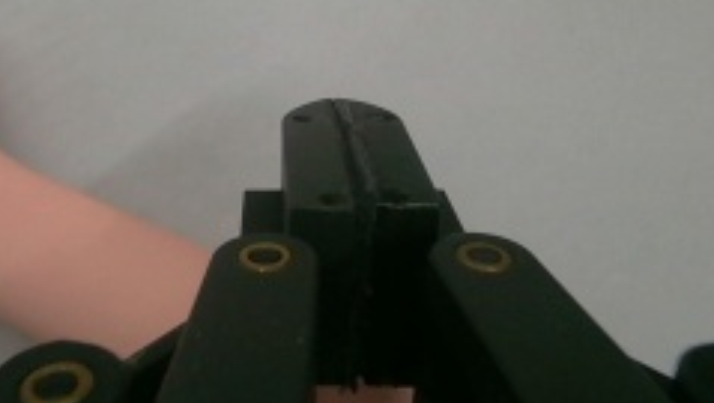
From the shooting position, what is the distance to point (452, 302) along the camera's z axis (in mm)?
71

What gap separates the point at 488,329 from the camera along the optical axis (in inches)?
2.61

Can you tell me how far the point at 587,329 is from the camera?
2.64 inches

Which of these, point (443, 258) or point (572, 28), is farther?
point (572, 28)

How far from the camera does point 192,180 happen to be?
12.0cm

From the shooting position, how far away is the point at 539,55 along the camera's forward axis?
0.150 metres

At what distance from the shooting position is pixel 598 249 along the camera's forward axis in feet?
0.460

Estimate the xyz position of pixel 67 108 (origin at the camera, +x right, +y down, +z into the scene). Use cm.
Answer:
(-5.5, -1.8, 11.7)

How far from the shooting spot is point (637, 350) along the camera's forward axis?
0.136m

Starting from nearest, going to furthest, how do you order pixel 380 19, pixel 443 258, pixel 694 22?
pixel 443 258 → pixel 380 19 → pixel 694 22

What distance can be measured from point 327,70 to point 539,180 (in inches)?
1.96

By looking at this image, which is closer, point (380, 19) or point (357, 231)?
point (357, 231)

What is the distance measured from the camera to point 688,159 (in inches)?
6.01

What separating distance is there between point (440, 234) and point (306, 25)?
6.8 cm

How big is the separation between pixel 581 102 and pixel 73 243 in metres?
0.113

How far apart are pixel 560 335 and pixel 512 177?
76 mm

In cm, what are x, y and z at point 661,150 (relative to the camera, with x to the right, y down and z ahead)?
(6.6, -1.2, 15.2)

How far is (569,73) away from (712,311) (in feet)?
0.186

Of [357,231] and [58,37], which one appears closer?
[357,231]

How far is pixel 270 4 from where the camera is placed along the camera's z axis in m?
0.135

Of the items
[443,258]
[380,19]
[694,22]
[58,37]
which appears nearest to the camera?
[443,258]

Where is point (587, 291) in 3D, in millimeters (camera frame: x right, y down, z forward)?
(45, 17, 137)

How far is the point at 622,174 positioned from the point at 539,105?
2.3 cm
